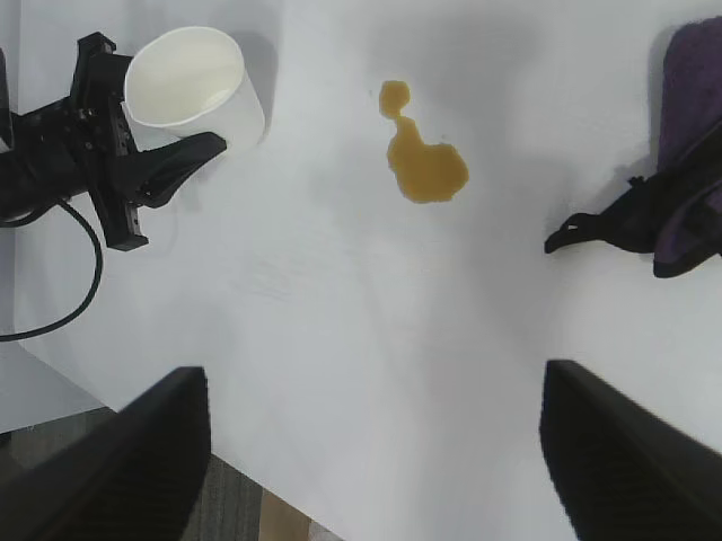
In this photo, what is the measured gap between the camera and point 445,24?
0.353 m

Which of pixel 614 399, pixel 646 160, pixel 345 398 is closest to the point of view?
pixel 614 399

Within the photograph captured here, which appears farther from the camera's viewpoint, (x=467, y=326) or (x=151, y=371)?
(x=151, y=371)

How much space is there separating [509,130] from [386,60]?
0.332 feet

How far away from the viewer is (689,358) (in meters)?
0.280

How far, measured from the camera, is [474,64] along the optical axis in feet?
1.124

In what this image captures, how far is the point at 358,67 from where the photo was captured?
0.393 meters

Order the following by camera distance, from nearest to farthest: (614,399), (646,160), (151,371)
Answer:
1. (614,399)
2. (646,160)
3. (151,371)

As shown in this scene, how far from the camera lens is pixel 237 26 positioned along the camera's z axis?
18.21 inches

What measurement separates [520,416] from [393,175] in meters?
0.167

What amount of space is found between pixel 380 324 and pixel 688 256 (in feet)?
0.620

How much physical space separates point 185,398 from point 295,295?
12.91 inches

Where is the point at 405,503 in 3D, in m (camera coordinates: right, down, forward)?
(0.027, 0.161, 0.379)

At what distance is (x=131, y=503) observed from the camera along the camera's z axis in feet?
0.282

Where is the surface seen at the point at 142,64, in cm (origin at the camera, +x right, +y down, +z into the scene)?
(-14.5, -12.6, 38.2)

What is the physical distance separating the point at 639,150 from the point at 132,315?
0.465 meters

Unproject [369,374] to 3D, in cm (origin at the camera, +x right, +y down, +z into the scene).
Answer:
(0.3, 8.0, 39.4)

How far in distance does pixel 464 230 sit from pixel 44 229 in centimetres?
54.3

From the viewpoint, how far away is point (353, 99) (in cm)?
39.6

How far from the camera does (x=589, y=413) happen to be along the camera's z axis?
0.323ft

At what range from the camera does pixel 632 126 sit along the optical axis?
0.292 meters

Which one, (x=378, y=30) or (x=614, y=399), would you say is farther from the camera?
(x=378, y=30)
